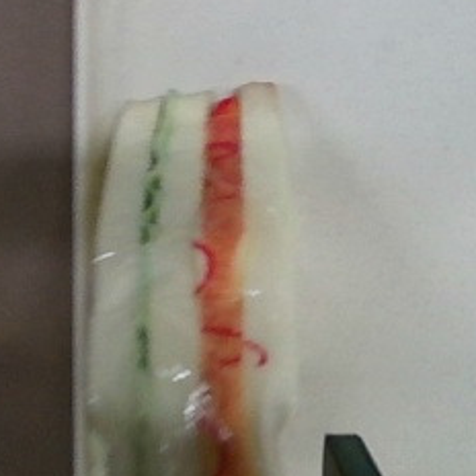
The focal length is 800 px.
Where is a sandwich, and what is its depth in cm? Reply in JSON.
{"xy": [191, 351], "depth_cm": 18.6}
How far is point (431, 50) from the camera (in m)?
0.240
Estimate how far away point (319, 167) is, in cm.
24.5
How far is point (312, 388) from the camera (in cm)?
25.0
